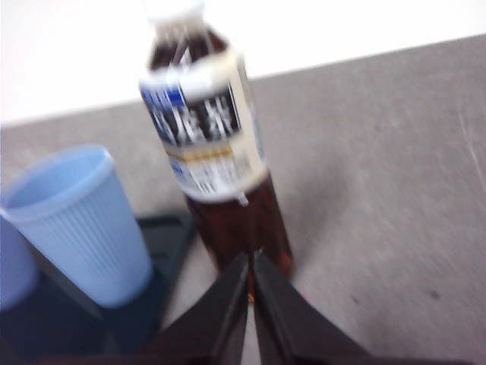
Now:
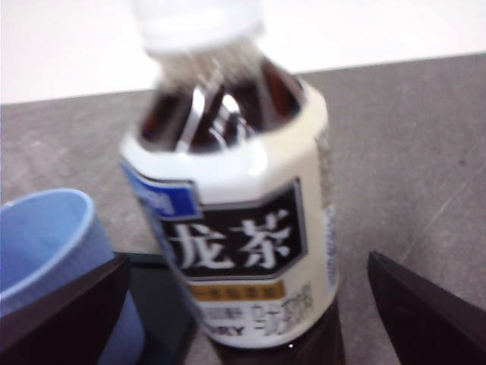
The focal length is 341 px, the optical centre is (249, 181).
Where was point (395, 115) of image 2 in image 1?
[330, 101]
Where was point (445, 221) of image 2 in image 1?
[362, 165]
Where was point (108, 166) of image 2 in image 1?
hidden
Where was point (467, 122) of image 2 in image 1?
[383, 100]
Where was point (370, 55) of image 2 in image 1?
[311, 59]
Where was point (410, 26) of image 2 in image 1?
[340, 32]
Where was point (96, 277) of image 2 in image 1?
on the gripper
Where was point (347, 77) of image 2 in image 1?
[293, 77]
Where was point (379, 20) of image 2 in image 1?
[315, 29]
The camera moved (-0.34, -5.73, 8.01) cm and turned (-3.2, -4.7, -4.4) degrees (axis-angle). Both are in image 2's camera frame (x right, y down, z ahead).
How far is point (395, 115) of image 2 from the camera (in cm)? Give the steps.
Match in image 1: (330, 101)
Lens distortion: small
Without the rotation = (330, 101) rotated by (3.2, 4.7, 4.4) degrees = (369, 86)
Disparity in y = 86 - 115 = -29 px
Pixels from centre = 86 - 181 = -95 px
Depth = (focal length * move down - pixels from centre * move ahead) / disparity = (341 * (-5.73) - (-95) * 8.01) / (-29) = (-1953.93 - (-760.95)) / (-29) = -1192.98 / (-29) = 41.1 cm
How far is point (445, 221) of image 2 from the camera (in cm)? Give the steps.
Match in image 1: (362, 165)
Lens distortion: small
Without the rotation = (362, 165) rotated by (3.2, 4.7, 4.4) degrees = (396, 155)
Disparity in y = 155 - 221 = -66 px
Pixels from centre = 155 - 181 = -26 px
Depth = (focal length * move down - pixels from centre * move ahead) / disparity = (341 * (-5.73) - (-26) * 8.01) / (-66) = (-1953.93 - (-208.26)) / (-66) = -1745.67 / (-66) = 26.4 cm
